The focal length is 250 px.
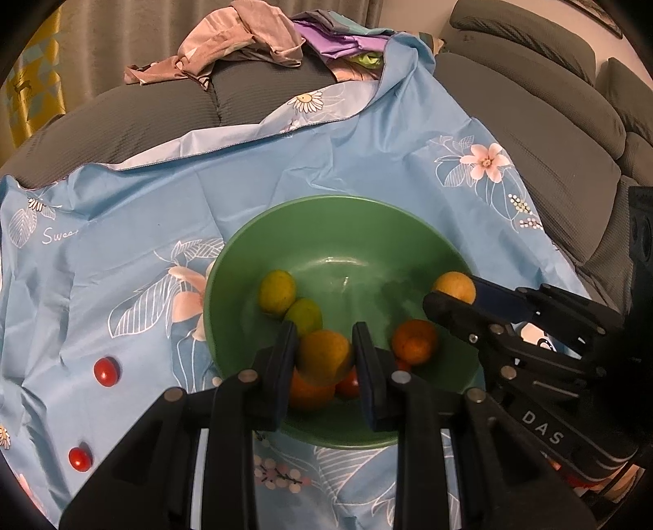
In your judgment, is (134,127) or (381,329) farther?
(134,127)

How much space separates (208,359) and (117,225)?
301mm

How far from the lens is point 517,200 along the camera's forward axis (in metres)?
0.380

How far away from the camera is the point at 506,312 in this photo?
12.2 centimetres

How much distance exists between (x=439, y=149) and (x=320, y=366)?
0.542m

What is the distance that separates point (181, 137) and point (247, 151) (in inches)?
5.24

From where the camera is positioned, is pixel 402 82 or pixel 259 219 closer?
pixel 259 219

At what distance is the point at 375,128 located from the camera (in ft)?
1.578

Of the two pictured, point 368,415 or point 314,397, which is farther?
point 314,397

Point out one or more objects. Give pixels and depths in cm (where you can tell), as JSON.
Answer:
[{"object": "blue flowered cloth", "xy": [143, 212], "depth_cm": 30.5}, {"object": "yellow-orange fruit", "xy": [324, 357], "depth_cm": 9.9}, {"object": "grey sofa", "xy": [530, 135]}, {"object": "green bowl", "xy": [309, 215], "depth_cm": 22.7}]

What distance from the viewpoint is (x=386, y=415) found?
65 mm

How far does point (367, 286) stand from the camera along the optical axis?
25.5 centimetres

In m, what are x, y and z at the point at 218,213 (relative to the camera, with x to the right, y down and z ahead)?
(-0.144, -0.071, 0.305)

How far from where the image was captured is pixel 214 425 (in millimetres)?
53

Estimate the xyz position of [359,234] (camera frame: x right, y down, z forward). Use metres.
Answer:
(0.032, -0.032, 0.250)

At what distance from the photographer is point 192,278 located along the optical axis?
0.213m

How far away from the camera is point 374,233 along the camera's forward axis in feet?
0.807

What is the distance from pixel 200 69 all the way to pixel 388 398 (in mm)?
540
